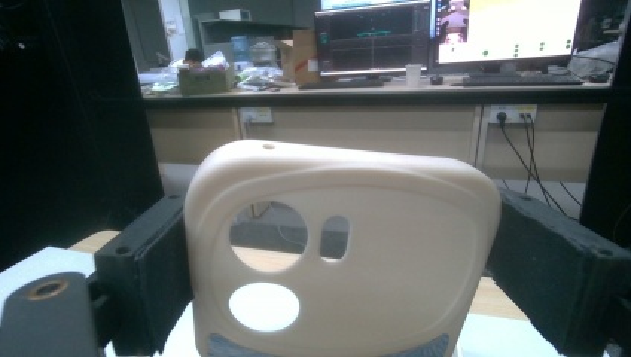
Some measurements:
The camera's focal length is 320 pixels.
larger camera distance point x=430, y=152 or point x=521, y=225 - Point x=430, y=152.
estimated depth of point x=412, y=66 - 1.49 metres.
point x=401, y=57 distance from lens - 1.72 metres.
